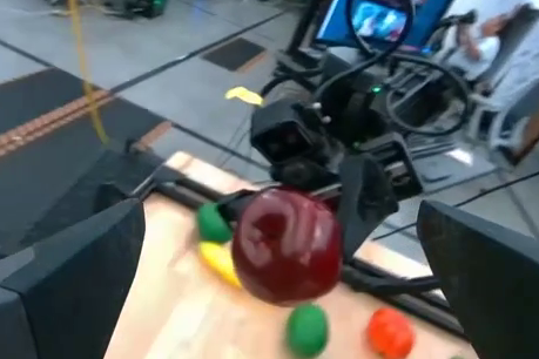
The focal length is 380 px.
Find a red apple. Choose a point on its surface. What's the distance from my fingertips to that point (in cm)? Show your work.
Where the fingertips would meet: pixel (280, 221), depth ≈ 11.0 cm
Red apple: pixel (287, 232), depth ≈ 23.3 cm
Forward = object depth - fingertip depth = 23.3 - 11.0 = 12.3 cm
Right of the fingertips ≈ 1.6 cm
Down from the fingertips ≈ 2.9 cm
Distance = sqrt(forward^2 + right^2 + down^2) = sqrt(12.3^2 + 1.6^2 + 2.9^2) = 12.7 cm
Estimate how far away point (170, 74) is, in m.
3.42
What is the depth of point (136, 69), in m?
3.26
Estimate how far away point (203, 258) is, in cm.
68.0
